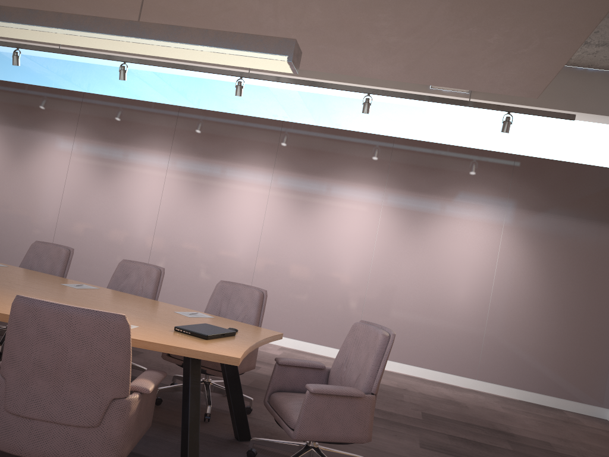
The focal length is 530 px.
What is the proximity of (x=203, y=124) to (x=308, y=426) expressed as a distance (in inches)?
218

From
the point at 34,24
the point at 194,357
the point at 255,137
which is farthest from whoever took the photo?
the point at 255,137

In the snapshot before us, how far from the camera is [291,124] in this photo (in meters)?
7.31

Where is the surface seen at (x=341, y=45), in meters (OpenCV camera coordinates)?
(0.31, -1.55, 4.48)

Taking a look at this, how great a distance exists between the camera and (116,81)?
8.20 metres

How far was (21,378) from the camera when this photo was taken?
6.94 ft

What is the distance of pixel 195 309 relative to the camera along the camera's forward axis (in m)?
7.36

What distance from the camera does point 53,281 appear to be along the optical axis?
3951 mm

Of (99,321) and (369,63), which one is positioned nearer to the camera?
(99,321)

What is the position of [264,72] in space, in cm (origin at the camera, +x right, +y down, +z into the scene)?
(-57, -220, 745)

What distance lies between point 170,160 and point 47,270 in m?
3.12

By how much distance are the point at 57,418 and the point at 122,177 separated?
6.04 meters

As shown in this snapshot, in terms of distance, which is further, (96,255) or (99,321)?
(96,255)

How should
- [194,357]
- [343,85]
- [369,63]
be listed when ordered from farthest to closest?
[343,85]
[369,63]
[194,357]

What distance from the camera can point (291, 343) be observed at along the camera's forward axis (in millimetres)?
7102

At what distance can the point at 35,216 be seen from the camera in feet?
25.9

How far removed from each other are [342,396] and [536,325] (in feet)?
14.9

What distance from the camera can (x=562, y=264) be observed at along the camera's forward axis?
6.57 meters

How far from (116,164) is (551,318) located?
6.29 m

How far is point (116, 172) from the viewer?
7.72 m

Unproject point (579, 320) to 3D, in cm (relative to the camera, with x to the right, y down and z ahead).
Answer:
(338, 113, 649)

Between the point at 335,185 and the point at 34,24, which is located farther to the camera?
the point at 335,185

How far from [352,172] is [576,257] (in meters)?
3.00
